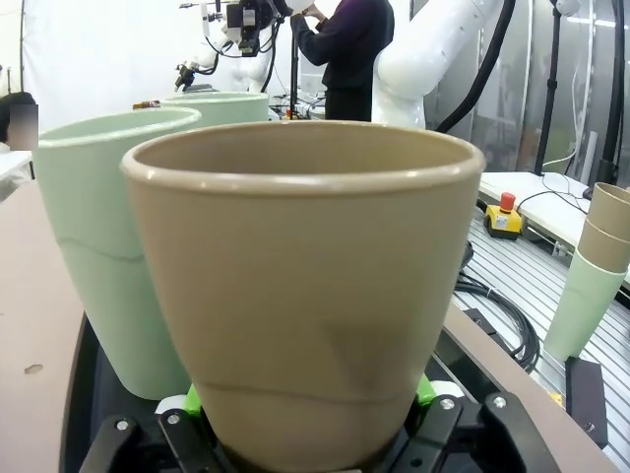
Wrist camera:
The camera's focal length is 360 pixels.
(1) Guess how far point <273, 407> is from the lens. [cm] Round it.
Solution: 7
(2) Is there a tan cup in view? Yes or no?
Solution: Yes.
